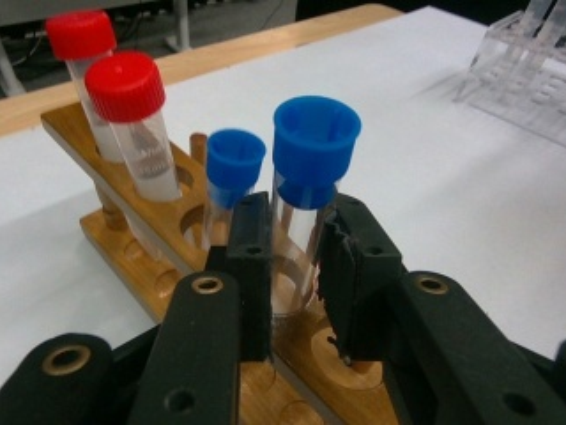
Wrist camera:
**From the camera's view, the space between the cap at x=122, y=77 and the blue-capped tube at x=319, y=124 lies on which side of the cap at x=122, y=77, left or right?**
Right.

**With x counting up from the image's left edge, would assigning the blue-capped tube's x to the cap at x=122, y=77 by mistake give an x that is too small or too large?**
Too large.

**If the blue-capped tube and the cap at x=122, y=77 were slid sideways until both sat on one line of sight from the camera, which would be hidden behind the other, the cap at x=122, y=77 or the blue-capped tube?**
The cap.

